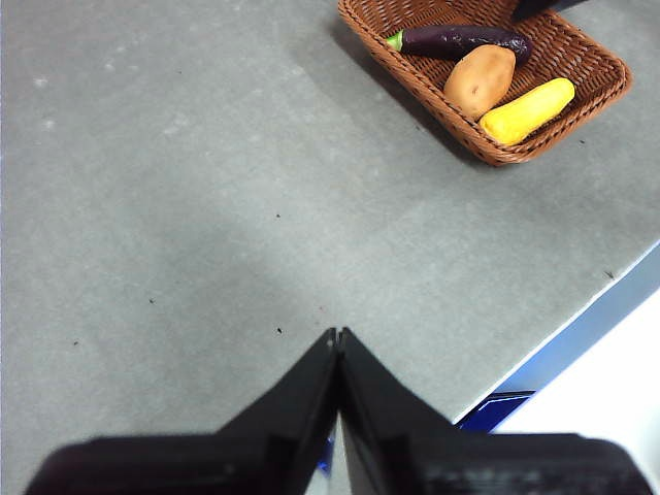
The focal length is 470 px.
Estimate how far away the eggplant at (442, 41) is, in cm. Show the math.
True size ≈ 16.1 cm
Edges: (388, 37), (531, 48)
Size in pixels = √((531 − 388)² + (48 − 37)²) = 143 px
Depth = focal length × true size ÷ size in pixels = 470 × 16.1 ÷ 143 = 52.9 cm
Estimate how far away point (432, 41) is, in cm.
53.7
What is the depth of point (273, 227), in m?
0.47
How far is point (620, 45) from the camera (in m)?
0.58
